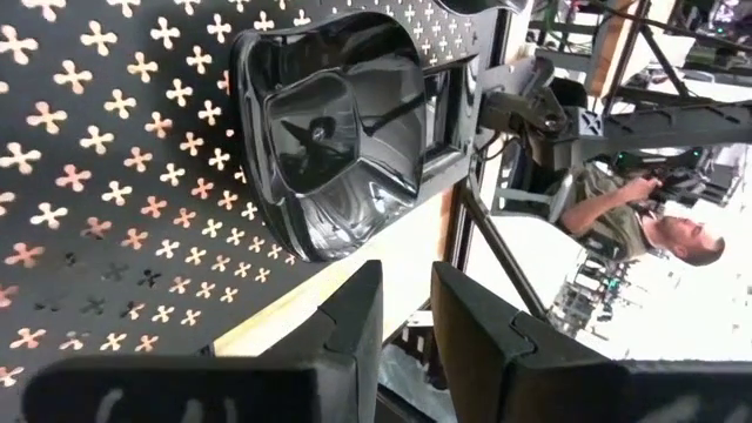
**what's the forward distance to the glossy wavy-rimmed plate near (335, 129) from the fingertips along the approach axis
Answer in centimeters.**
Estimated 5.2 centimeters.

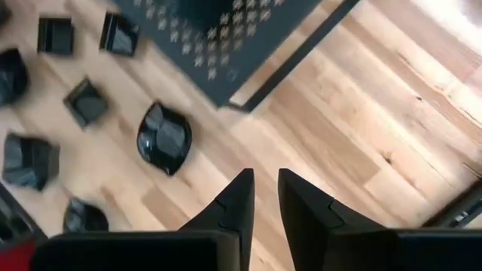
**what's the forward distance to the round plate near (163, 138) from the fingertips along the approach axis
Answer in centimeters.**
Estimated 23.5 centimeters.

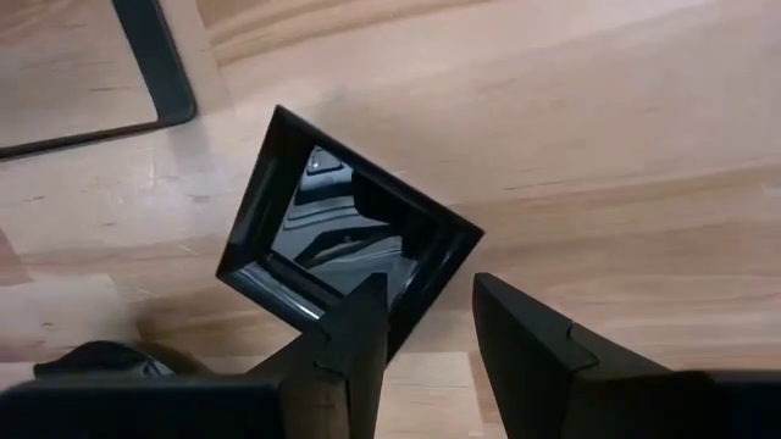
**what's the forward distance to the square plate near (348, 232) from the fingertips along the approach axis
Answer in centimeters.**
Estimated 2.1 centimeters.

